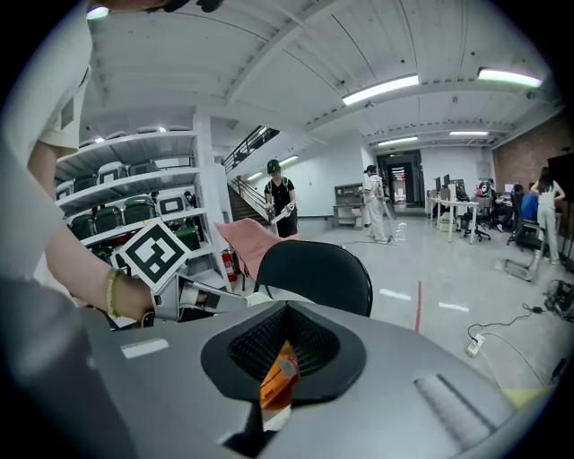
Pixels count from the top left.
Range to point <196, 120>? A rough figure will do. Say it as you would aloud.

one hundred thirty-seven centimetres

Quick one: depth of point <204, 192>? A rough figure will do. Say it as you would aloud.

one hundred fifty-five centimetres

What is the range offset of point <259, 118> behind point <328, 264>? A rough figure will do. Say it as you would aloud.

one hundred seventy-five centimetres

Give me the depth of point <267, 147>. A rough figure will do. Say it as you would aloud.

four hundred thirteen centimetres

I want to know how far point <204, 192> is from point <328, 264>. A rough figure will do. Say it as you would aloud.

one hundred seventy-seven centimetres

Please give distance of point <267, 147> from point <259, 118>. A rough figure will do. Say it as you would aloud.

two hundred thirteen centimetres

